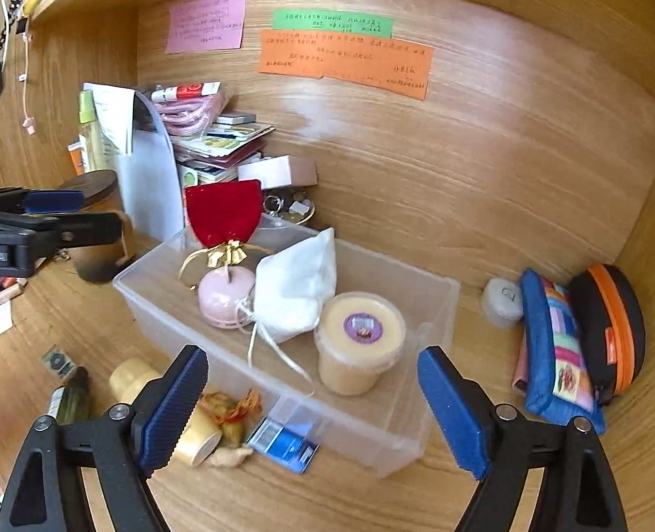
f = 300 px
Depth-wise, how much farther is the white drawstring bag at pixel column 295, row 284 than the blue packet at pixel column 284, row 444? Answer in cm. 4.6 cm behind.
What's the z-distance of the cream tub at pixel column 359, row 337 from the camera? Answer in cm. About 20.6 cm from the camera.
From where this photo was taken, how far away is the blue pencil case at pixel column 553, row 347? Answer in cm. Maybe 22.1 cm.
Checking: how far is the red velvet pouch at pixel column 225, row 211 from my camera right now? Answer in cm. Close to 27.8 cm.
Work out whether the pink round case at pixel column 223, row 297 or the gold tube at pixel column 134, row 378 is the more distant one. The pink round case is further away.
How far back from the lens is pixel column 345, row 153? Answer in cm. The depth is 34.7 cm.
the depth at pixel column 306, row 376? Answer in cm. Pixel column 306, row 376 sits about 23.9 cm away.
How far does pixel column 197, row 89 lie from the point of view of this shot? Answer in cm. Approximately 29.8 cm.
